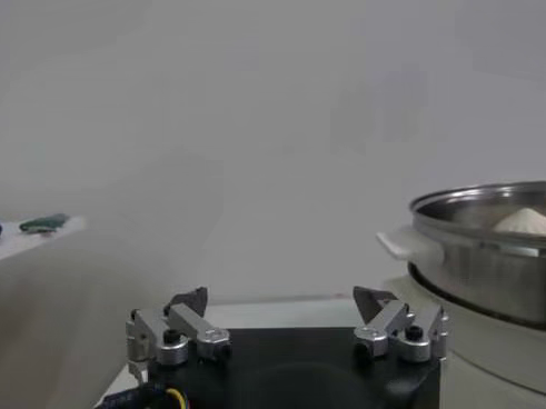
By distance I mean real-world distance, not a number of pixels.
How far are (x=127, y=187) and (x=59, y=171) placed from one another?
13.1 cm

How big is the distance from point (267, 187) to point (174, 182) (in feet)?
0.567

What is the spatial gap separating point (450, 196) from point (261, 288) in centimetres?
38.3

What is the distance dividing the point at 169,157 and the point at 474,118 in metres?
0.540

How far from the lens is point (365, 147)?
65.3cm

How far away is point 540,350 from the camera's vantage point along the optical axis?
0.919 feet

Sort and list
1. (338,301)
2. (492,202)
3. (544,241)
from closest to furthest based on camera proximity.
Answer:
(544,241)
(492,202)
(338,301)

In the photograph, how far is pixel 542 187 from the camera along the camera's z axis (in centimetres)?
48.3

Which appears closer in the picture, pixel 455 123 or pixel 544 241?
pixel 544 241

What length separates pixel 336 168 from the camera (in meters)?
0.661

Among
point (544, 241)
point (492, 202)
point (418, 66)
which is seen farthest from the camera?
point (418, 66)

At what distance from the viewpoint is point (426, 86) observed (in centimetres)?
63.1

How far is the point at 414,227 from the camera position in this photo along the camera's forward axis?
0.387 m

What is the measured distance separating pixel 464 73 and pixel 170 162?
20.98 inches

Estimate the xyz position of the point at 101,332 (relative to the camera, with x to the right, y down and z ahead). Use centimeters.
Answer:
(-34.8, 26.0, 72.5)

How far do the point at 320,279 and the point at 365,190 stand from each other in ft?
0.616

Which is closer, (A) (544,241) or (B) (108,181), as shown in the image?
(A) (544,241)

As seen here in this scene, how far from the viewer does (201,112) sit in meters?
0.647

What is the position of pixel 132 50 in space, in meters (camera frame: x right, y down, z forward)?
(-0.244, -0.268, 0.628)

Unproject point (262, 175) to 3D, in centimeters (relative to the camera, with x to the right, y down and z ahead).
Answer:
(-1.9, -5.3, 66.6)

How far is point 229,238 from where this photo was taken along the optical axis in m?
0.690

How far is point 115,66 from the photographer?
2.077 ft

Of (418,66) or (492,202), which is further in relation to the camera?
(418,66)
